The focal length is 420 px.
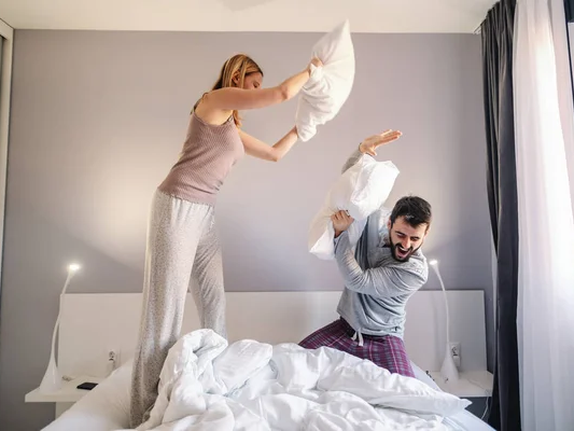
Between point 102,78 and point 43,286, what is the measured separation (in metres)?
1.25

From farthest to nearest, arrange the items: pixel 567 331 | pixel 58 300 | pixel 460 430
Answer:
pixel 58 300
pixel 567 331
pixel 460 430

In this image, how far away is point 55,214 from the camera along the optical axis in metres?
2.40

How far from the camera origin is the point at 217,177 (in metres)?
1.62

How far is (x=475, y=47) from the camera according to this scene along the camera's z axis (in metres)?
2.52

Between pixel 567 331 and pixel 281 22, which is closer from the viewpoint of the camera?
pixel 567 331

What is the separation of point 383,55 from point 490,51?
1.89 feet

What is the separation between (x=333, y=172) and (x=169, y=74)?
1120mm

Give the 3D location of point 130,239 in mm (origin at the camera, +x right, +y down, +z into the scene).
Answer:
(-895, 139, 2405)

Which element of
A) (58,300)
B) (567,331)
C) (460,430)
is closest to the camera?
(460,430)

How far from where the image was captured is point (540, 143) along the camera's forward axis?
5.73 feet

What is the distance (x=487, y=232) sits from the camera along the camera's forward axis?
2.46 m

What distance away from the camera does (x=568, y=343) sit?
5.32ft

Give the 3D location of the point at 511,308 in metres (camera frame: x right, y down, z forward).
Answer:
(1.03, 0.43, 1.94)

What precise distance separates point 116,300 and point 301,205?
1144 mm

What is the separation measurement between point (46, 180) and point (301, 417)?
80.0 inches

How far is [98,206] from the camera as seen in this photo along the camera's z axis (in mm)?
2412

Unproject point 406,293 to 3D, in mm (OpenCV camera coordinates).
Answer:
(532, 347, 1871)

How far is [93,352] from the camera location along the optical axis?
225 cm

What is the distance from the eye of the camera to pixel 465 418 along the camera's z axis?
1.39m

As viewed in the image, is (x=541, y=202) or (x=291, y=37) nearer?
(x=541, y=202)

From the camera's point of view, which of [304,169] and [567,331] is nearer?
[567,331]

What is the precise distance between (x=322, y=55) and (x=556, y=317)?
1371mm
